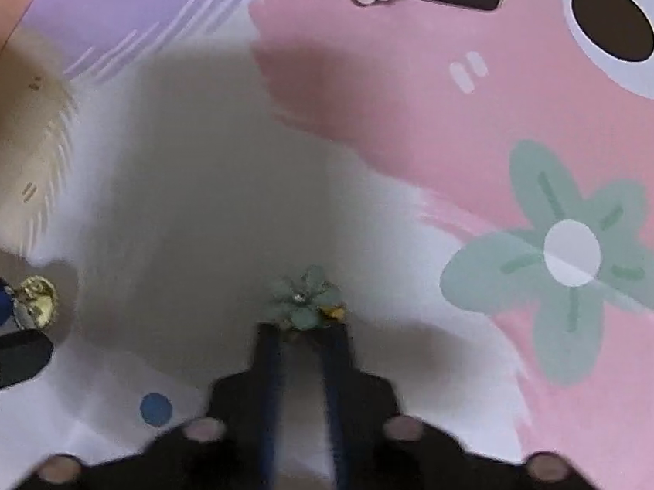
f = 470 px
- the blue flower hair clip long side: 21 mm
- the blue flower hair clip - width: 15 mm
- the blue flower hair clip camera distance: 129 mm
